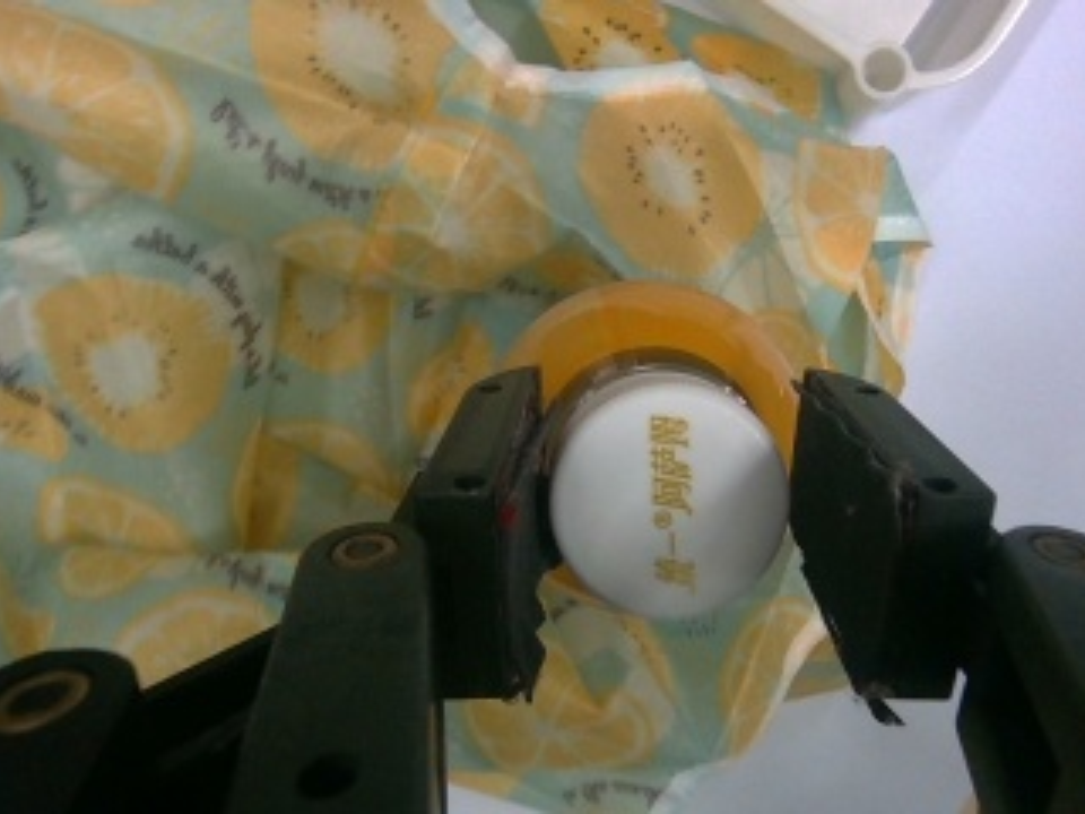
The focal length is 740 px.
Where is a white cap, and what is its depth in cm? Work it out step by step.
Pixel: (669, 476)
Opposite edges: (667, 371), (667, 615)
Size in the image = 615 - 371 = 244 px
Actual size ≈ 3.2 cm
Depth = focal length * actual size / size in the image = 740 * 3.2 / 244 = 9.7 cm
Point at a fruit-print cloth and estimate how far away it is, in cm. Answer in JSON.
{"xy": [245, 208], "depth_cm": 16.6}
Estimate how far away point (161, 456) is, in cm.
19.3
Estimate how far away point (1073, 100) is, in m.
0.247
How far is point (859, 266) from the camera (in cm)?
18.1
